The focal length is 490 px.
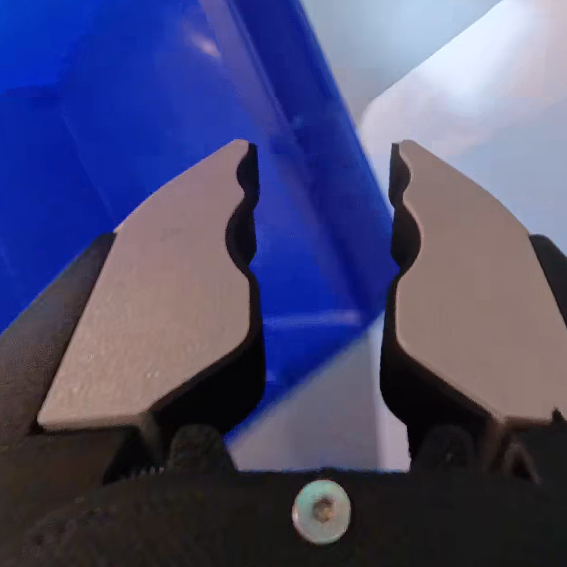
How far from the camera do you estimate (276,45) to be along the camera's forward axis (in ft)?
0.42

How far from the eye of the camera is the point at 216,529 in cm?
5.6

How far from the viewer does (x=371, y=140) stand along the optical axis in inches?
12.23

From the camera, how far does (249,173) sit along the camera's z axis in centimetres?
11.8

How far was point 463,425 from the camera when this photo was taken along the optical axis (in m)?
0.07

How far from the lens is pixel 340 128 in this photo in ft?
0.46

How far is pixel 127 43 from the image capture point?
25.6 centimetres
